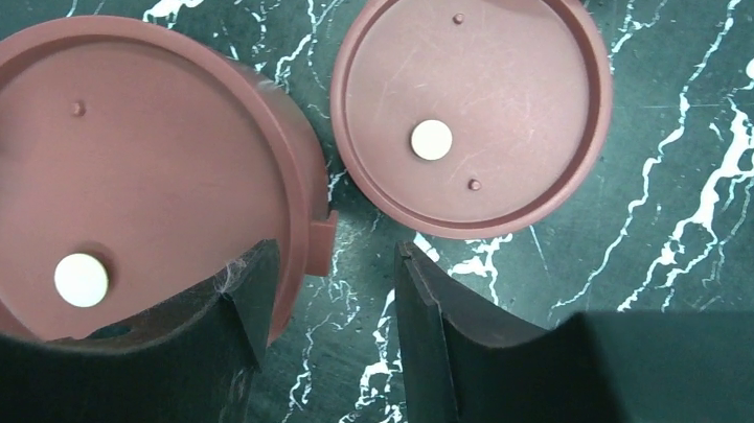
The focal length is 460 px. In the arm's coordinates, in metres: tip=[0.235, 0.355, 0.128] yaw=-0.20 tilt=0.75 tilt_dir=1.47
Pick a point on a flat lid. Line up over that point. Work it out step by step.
Flat lid: pixel (80, 182)
Spot straight below the gripper: (339, 238)
Error right in the image ~ -0.100 m
Error up in the image ~ 0.021 m
Image right, in the arm's axes = (cos(yaw), sin(yaw)) = (cos(-0.20), sin(-0.20)) = (0.980, -0.199)
Image up, in the arm's axes = (-sin(yaw), cos(yaw)) = (0.199, 0.980)
Move = error right * image right + error up * image up = -0.100 * (0.980, -0.199) + 0.021 * (0.199, 0.980) = (-0.094, 0.040) m
Goal = tip + move = (0.235, 0.355) + (-0.094, 0.040) = (0.141, 0.395) m
Length of the move = sqrt((-0.094)**2 + 0.040**2) = 0.102 m
Lined up before the move (within 0.02 m)? 0.102 >= 0.02, so no
